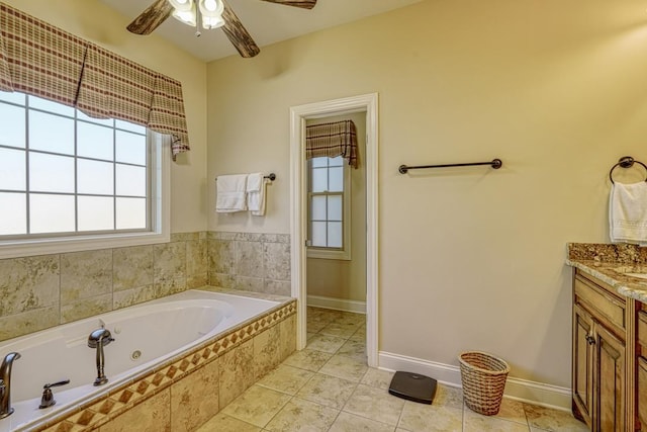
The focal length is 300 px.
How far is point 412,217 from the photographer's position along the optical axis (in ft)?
7.06

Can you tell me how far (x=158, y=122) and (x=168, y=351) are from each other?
1.76m

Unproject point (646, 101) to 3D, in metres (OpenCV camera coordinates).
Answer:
(1.76, -0.62, 1.64)

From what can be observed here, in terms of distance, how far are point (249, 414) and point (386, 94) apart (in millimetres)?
2292

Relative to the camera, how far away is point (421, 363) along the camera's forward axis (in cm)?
215

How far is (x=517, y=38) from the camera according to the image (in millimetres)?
1872

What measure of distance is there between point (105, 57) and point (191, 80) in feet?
2.76

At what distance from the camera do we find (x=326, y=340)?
2801 mm

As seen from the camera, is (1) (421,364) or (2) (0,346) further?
(1) (421,364)

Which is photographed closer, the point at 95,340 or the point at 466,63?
the point at 95,340

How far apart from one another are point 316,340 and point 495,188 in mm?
1972

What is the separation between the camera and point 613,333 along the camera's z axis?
4.20 feet

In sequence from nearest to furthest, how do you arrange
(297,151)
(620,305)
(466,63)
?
(620,305) → (466,63) → (297,151)

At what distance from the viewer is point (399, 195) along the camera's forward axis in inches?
86.0

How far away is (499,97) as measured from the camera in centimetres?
191

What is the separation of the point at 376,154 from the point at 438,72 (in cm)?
68

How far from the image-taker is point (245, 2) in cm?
212

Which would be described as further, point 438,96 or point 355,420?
point 438,96

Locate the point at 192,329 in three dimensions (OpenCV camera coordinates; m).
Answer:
(-1.04, 0.90, 2.38)

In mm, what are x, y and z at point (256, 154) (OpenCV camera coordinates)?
(-614, -563, 2746)

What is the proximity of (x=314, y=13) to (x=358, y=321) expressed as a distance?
291 centimetres

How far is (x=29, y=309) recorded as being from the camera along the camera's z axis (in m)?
1.77

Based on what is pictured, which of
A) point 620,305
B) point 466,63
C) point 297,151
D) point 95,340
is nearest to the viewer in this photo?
point 620,305
